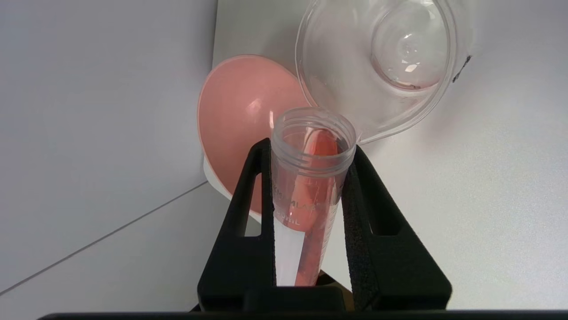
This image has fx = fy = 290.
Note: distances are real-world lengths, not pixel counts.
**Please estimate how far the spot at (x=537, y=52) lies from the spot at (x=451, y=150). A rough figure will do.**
approx. 3 inches

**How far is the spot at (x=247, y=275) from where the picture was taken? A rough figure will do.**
approx. 3 inches

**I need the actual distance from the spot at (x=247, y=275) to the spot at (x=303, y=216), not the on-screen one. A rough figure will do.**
approx. 2 inches

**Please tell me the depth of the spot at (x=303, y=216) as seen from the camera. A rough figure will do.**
approx. 5 inches

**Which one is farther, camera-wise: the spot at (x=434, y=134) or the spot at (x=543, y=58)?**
the spot at (x=434, y=134)

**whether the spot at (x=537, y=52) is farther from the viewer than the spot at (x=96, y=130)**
no

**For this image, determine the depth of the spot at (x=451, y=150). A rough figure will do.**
approx. 9 inches

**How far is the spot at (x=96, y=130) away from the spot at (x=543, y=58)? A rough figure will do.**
approx. 14 inches

